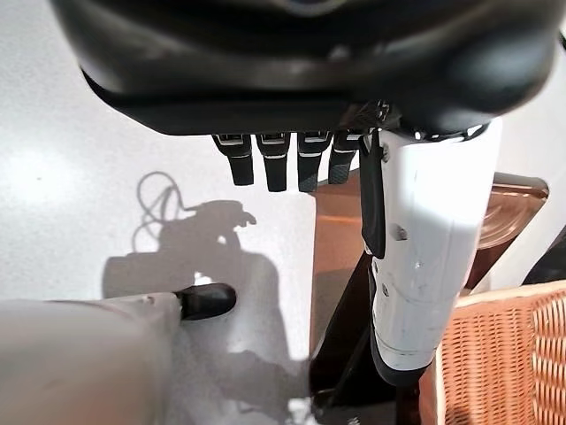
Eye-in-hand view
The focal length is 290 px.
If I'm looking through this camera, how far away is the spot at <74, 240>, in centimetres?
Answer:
About 51.6 cm.
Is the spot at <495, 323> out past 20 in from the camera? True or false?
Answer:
False.
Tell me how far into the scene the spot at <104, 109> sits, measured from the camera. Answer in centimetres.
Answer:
57.7 cm, roughly.
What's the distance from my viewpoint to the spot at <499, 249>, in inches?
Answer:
Estimated at 21.4 in.
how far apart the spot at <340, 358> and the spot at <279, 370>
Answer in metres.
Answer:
0.134 m
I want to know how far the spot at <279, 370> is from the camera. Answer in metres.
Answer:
Approximately 0.569 m.
